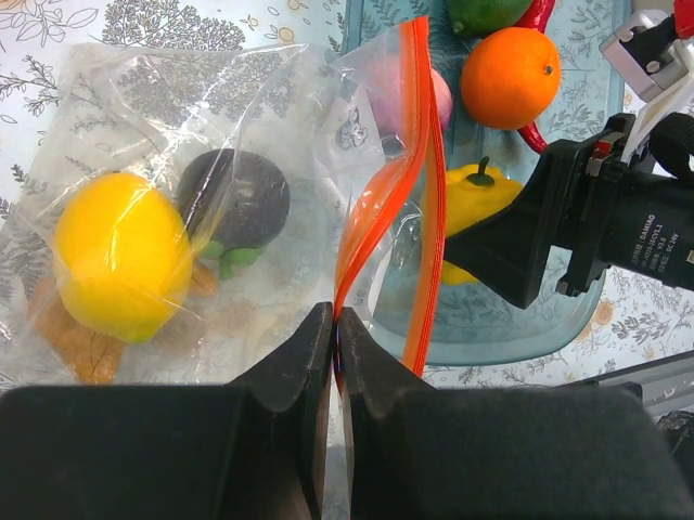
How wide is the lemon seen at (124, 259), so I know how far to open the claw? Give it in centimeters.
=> That'd be about 7.2 centimetres.
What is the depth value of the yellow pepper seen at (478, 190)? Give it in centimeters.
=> Around 31.8 centimetres.
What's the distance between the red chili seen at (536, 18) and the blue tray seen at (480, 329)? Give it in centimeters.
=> That's roughly 27.6 centimetres.
